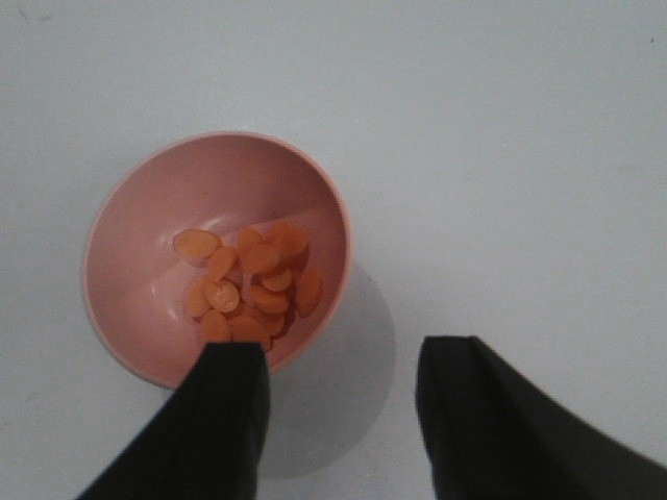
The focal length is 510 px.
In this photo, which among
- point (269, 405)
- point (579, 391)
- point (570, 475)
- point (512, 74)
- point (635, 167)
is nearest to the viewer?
point (570, 475)

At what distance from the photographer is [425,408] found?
106 millimetres

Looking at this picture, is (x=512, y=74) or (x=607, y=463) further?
(x=512, y=74)

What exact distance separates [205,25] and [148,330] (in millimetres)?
234

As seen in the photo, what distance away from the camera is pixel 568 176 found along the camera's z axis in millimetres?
319

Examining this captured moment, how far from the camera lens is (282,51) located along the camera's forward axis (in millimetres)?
371

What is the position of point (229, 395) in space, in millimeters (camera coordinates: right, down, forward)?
(-18, 28, 93)

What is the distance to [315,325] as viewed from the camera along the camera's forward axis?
258 mm

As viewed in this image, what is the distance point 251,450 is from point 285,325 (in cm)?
20.0

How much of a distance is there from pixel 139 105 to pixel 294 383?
0.22 meters

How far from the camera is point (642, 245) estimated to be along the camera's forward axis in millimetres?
300

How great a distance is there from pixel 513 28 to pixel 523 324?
208 mm

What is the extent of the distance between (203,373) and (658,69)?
0.37 m

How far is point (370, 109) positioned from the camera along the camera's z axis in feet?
1.14

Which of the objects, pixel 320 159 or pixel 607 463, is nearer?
pixel 607 463

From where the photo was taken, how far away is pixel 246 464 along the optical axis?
84 mm

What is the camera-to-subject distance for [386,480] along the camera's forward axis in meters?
0.27

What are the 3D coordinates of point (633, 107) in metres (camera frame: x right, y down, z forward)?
(0.194, -0.083, 0.332)

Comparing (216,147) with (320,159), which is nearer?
(216,147)

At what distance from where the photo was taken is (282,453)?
0.28m

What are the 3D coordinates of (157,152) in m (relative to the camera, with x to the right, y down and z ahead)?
(-0.095, -0.047, 0.282)

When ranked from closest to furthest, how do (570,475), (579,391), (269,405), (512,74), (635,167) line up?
(570,475)
(269,405)
(579,391)
(635,167)
(512,74)

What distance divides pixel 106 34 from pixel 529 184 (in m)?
0.32
